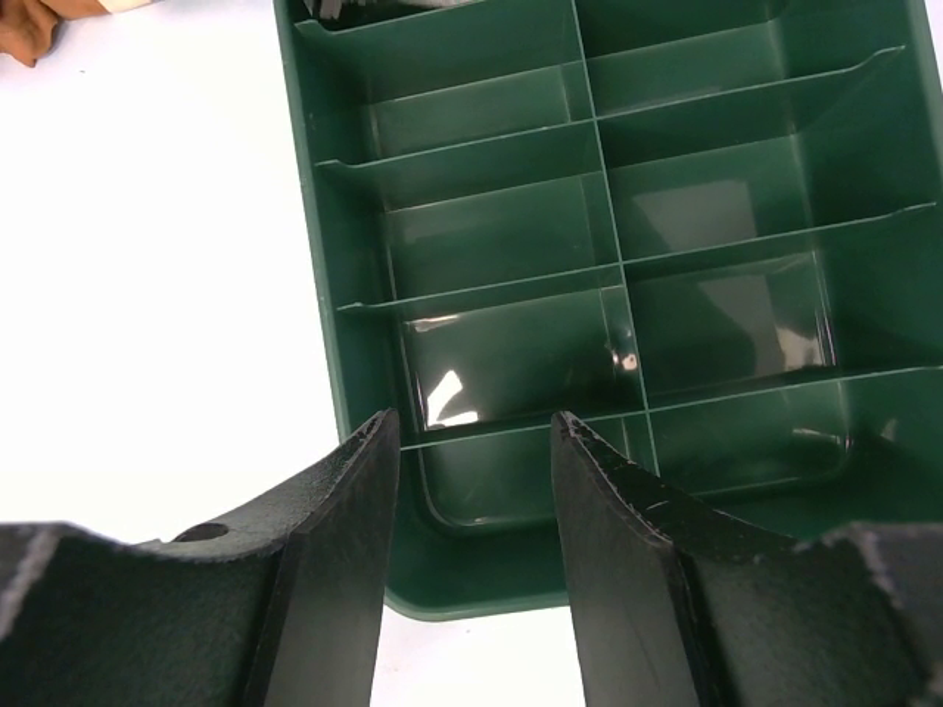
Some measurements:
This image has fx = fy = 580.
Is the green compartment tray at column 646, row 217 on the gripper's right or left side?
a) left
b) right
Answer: b) right
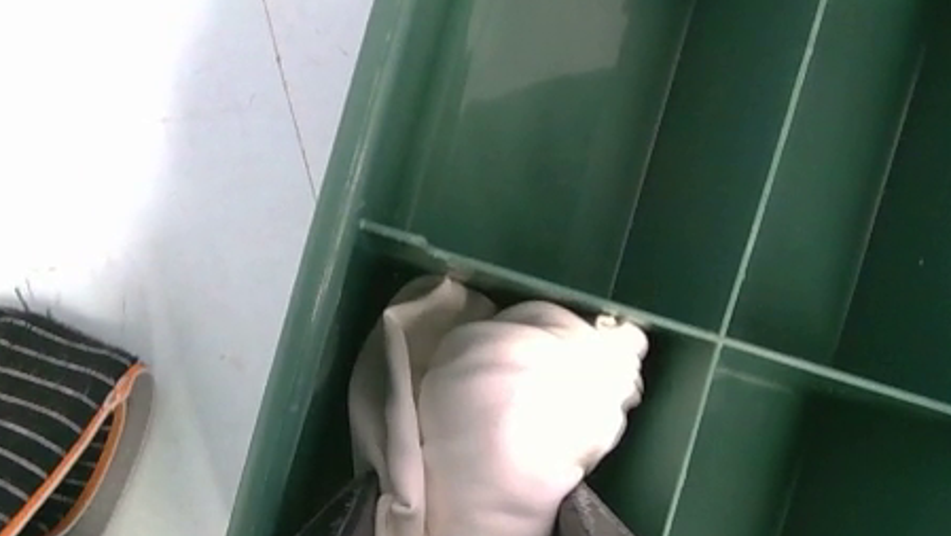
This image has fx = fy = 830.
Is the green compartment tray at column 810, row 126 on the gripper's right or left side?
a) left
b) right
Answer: b) right
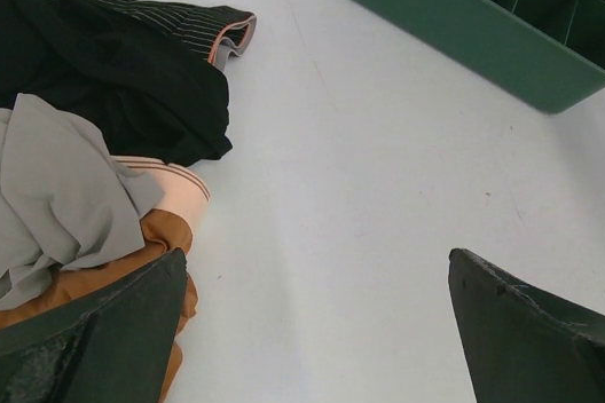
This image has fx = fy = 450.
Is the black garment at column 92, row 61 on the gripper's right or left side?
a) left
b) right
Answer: a) left
